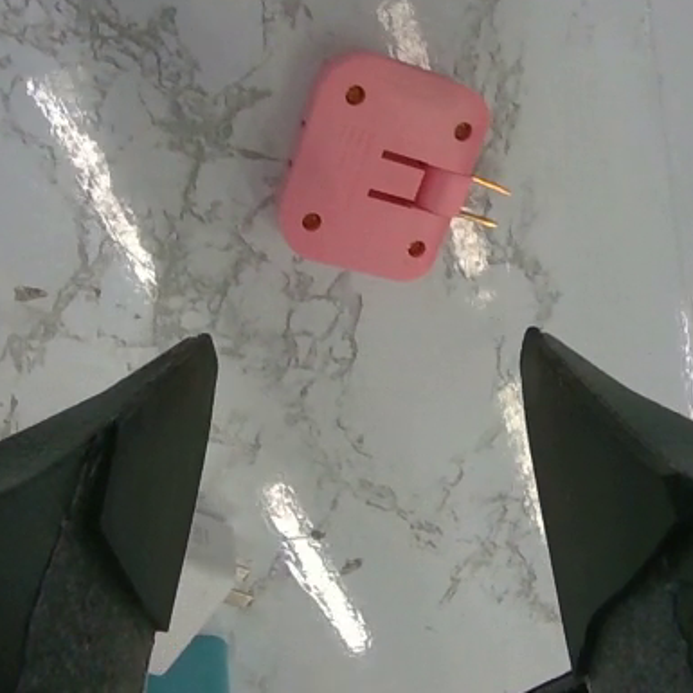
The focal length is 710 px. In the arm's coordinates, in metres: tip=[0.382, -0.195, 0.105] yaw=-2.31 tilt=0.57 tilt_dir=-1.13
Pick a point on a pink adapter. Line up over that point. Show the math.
Pink adapter: pixel (377, 184)
Going straight down, the gripper lands at: (311, 242)
Error right in the image: about 0.021 m
Error up in the image: about 0.017 m
Image right, in the arm's axes = (cos(yaw), sin(yaw)) = (cos(-2.31), sin(-2.31)) = (-0.674, -0.739)
Image up, in the arm's axes = (-sin(yaw), cos(yaw)) = (0.739, -0.674)
Move = error right * image right + error up * image up = 0.021 * (-0.674, -0.739) + 0.017 * (0.739, -0.674) = (-0.002, -0.027) m
Target = tip + move = (0.382, -0.195) + (-0.002, -0.027) = (0.380, -0.222) m
Length of the move = sqrt((-0.002)^2 + (-0.027)^2) = 0.027 m
Lined up to begin with (within 0.02 m)? 0.027 >= 0.02, so no
